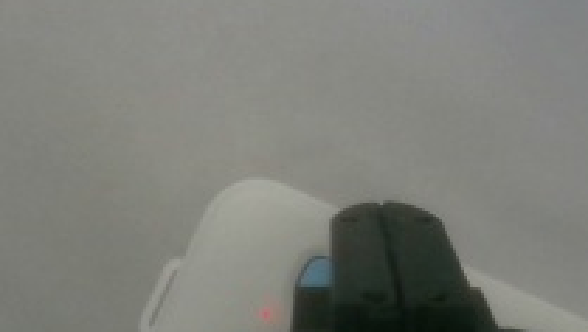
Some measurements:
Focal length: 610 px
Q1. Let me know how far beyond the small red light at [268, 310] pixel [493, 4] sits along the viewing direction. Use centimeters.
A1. 3.4 cm

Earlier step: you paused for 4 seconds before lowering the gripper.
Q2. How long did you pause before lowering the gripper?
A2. I paused for 4 seconds before lowering the gripper.

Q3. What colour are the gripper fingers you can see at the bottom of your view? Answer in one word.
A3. Black

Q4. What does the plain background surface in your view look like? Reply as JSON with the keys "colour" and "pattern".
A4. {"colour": "grey", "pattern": "plain"}

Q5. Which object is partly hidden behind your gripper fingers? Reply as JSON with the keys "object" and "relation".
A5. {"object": "white object with rounded corners", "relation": "partly behind the gripper fingers"}

